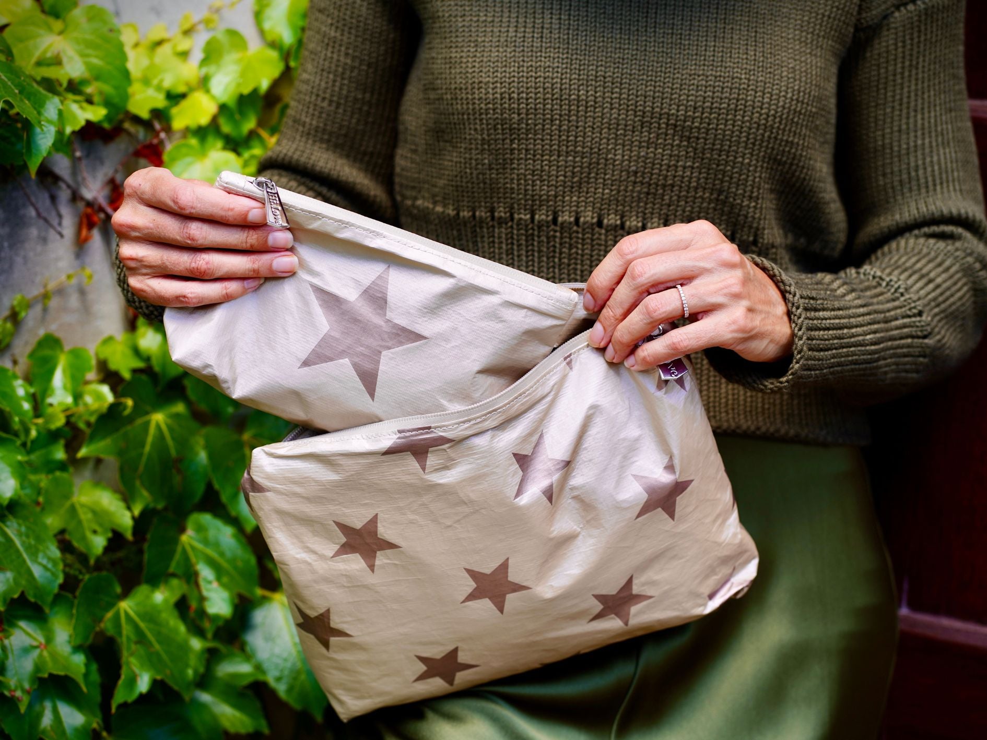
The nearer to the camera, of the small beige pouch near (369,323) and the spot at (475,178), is the small beige pouch near (369,323).
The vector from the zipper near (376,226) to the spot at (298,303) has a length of 6.4 centimetres.
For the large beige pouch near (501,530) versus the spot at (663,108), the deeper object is the spot at (663,108).
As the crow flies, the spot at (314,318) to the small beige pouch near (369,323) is 3.1 centimetres.
